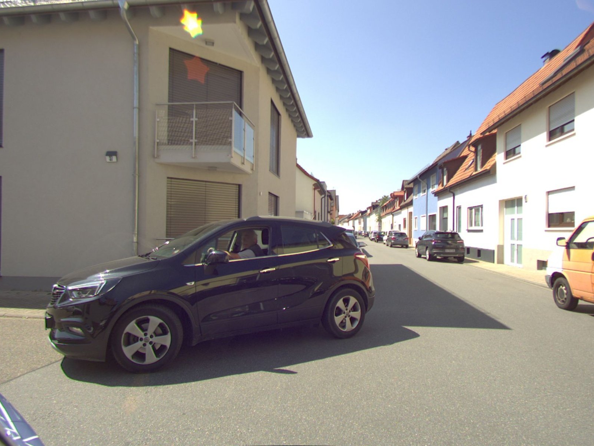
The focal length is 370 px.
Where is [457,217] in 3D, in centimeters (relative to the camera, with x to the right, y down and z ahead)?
(1039, -34, 2398)

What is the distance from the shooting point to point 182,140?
28.1 feet

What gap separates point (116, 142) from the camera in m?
7.98

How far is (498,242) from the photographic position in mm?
17614

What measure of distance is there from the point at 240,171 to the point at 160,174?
1918mm

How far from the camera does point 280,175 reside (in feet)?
43.4

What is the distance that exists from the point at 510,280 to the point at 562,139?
496cm

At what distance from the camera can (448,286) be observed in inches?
404

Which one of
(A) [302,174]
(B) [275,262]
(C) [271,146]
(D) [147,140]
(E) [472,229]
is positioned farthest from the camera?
(A) [302,174]

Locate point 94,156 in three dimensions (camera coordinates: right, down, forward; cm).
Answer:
(-444, -142, 806)

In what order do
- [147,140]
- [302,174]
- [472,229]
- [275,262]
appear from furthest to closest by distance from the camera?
1. [302,174]
2. [472,229]
3. [147,140]
4. [275,262]

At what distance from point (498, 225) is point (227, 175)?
14.2m

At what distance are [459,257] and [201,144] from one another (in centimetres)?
1480

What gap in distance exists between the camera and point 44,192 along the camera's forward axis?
8188 mm

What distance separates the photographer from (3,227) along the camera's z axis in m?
8.33

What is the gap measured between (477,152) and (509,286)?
1551 centimetres

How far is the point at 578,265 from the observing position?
706cm

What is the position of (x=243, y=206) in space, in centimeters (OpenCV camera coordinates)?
(-136, -41, 947)

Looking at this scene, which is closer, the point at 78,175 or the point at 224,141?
the point at 78,175

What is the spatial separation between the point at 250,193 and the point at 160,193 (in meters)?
2.33

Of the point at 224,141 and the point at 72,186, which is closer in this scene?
the point at 72,186

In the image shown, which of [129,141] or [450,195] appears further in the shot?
[450,195]

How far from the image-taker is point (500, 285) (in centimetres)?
1087
